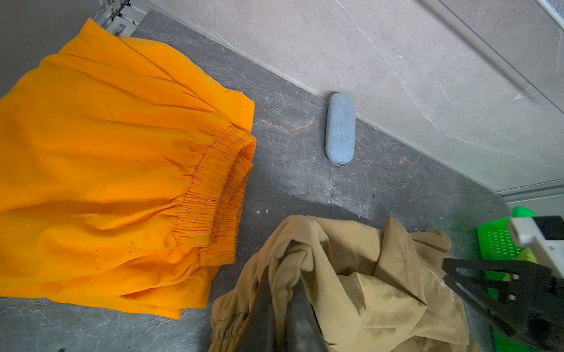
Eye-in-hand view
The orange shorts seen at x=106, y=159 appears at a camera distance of 8.9 inches.
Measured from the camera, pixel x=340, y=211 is 14.6 inches away.
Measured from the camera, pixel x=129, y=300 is 7.8 inches away.
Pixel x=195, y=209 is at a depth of 9.1 inches.
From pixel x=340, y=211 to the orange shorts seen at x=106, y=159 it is 13.9 inches.
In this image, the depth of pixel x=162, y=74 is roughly 10.9 inches.
